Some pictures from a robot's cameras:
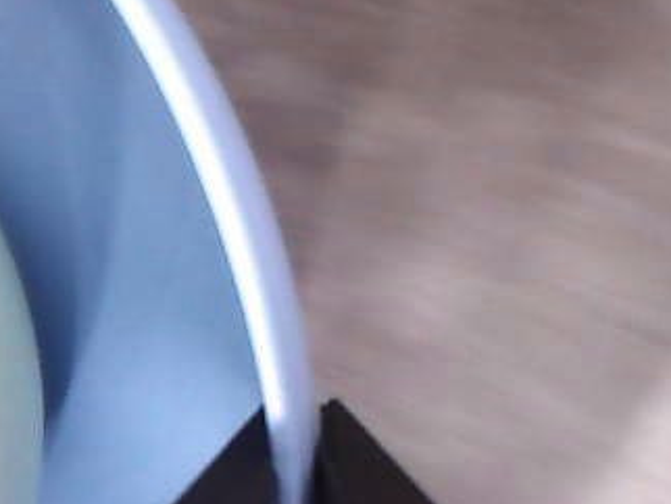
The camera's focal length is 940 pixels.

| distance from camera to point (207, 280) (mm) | 140 |
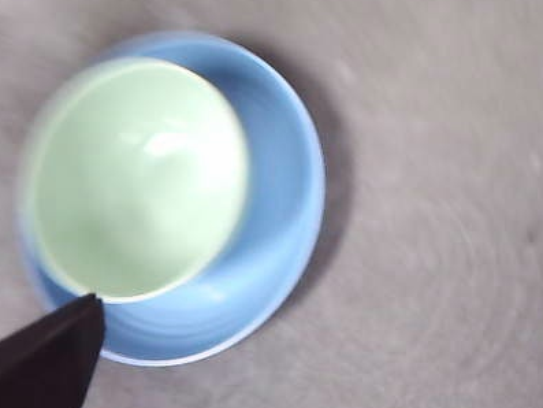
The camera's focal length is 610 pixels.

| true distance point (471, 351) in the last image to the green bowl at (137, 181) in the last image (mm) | 227 |
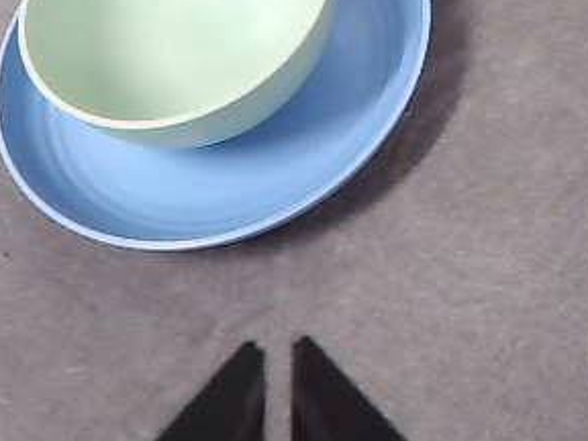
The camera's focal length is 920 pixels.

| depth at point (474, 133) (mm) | 370 |
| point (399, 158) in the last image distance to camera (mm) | 374 |
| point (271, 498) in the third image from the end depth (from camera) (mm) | 101 |
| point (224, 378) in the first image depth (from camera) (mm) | 143 |
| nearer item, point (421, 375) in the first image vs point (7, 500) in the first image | point (7, 500) in the first image |
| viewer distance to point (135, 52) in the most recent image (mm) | 414 |
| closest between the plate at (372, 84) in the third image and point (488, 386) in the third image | point (488, 386) in the third image |
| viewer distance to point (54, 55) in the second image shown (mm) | 465 |
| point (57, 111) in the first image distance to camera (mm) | 149 |
